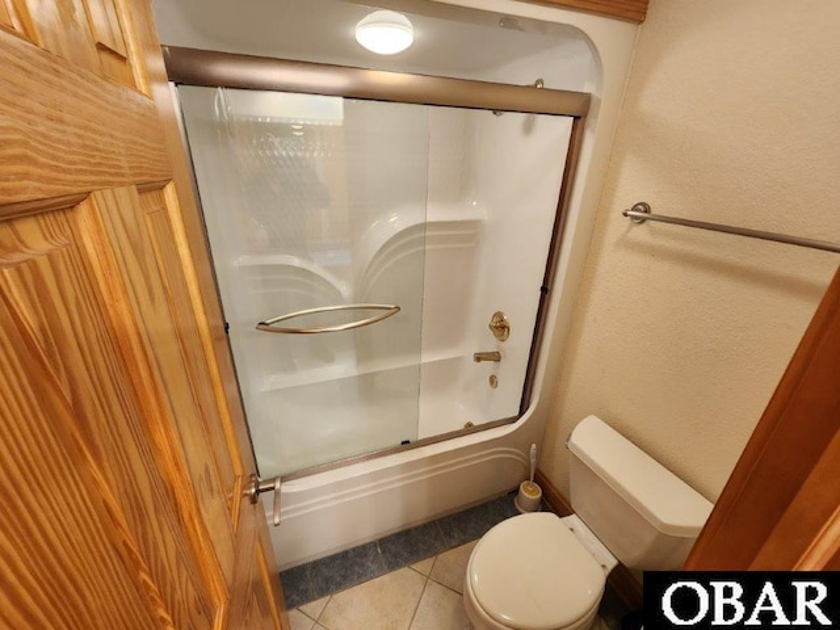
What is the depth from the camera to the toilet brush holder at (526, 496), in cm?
157.1
